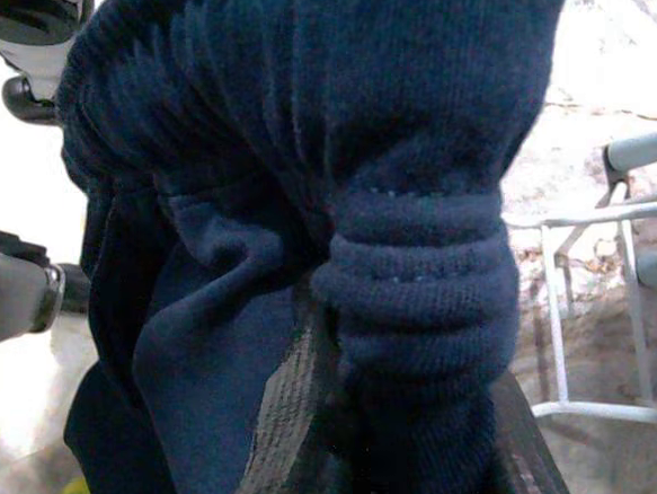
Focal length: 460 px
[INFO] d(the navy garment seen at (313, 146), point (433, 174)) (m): 0.018
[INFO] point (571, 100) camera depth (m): 0.952
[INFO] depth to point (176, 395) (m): 0.113
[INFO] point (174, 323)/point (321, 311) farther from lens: point (174, 323)
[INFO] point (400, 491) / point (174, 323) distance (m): 0.070
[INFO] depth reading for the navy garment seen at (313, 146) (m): 0.064
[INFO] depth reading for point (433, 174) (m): 0.055
